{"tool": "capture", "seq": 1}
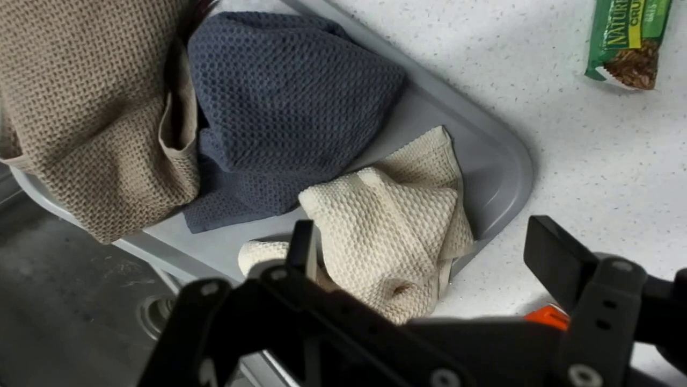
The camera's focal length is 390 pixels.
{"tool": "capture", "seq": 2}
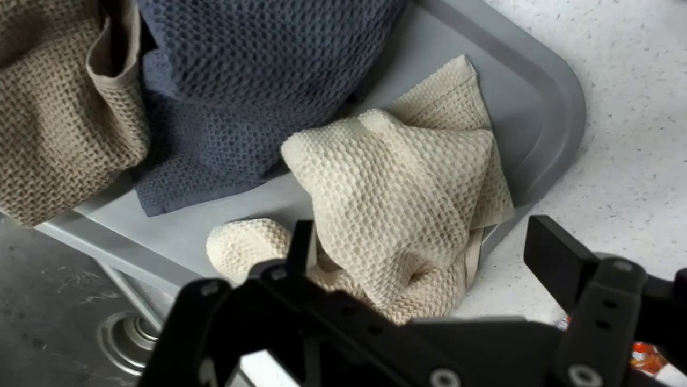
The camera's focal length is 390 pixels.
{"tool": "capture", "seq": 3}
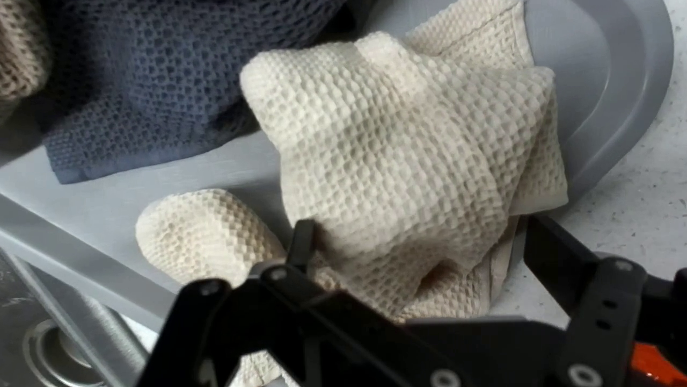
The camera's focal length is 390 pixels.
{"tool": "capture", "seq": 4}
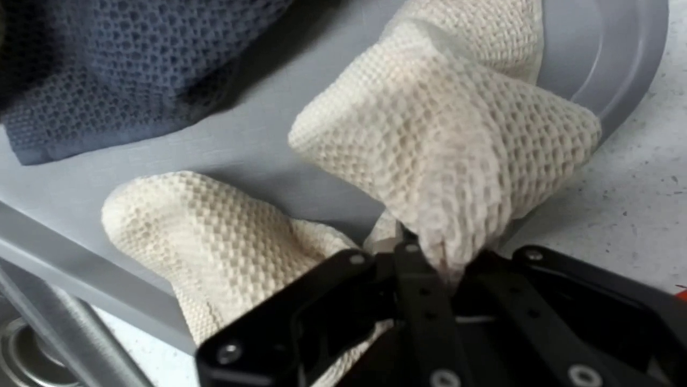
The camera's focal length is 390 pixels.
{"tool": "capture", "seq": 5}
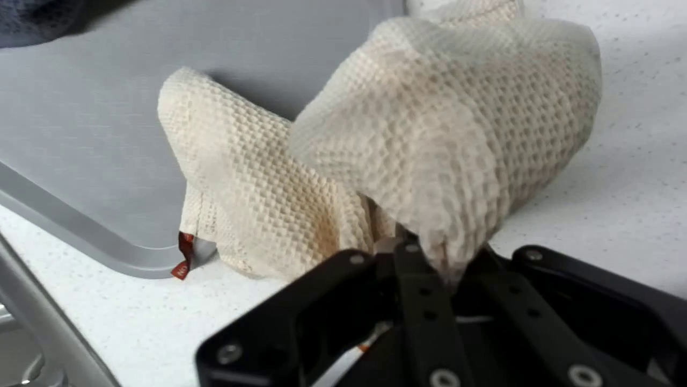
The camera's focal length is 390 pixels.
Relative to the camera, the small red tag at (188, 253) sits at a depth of 13 inches.
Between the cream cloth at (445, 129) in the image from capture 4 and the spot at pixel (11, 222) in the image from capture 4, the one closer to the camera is the cream cloth at (445, 129) in the image from capture 4.
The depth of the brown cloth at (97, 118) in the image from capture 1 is 11 inches.
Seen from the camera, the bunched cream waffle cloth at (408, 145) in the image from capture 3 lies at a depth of 6 inches.
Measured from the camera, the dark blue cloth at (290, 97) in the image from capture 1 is 11 inches away.
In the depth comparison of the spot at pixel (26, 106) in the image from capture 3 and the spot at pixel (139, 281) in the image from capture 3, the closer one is the spot at pixel (26, 106) in the image from capture 3.
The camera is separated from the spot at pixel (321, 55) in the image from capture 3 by 6 inches.
